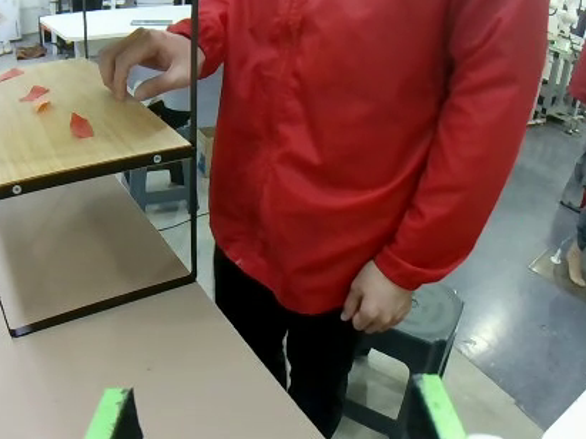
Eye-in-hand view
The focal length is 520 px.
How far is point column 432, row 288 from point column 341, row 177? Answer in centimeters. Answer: 90.2 cm
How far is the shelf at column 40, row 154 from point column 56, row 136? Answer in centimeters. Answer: 4.5 cm
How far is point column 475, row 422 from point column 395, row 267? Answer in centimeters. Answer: 122.5 cm
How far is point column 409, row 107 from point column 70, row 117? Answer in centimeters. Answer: 35.6 cm
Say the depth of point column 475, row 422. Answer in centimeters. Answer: 149.1 cm
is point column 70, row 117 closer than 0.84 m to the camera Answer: yes
